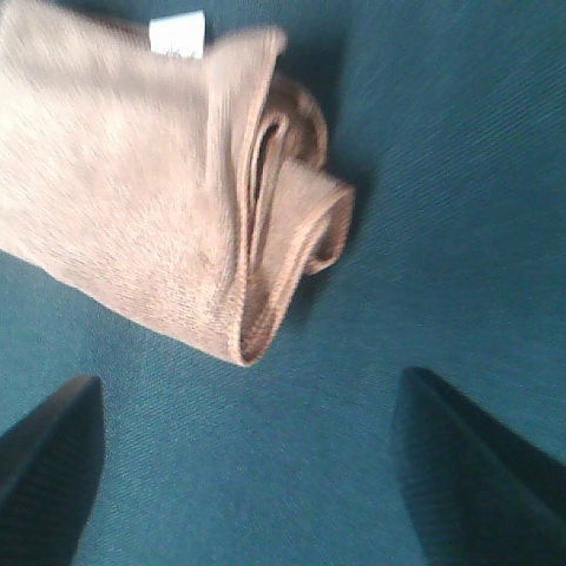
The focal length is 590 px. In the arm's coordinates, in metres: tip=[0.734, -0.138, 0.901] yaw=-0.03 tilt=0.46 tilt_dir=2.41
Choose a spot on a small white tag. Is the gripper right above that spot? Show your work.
Small white tag: pixel (179, 31)
Spot straight below the gripper: (352, 314)
Error right in the picture ≈ -0.078 m
Error up in the picture ≈ 0.122 m
Picture right, in the arm's axes = (cos(yaw), sin(yaw)) = (cos(-0.03), sin(-0.03)) = (1.000, -0.030)
Picture up, in the arm's axes = (-sin(yaw), cos(yaw)) = (0.030, 1.000)
Move = error right · picture right + error up · picture up = -0.078 · (1.000, -0.030) + 0.122 · (0.030, 1.000) = (-0.074, 0.124) m
Target = tip + move = (0.734, -0.138) + (-0.074, 0.124) = (0.660, -0.014) m
Distance to move = √((-0.074)² + 0.124²) = 0.144 m
Lined up (within 0.02 m)? 0.144 ≥ 0.02, so no
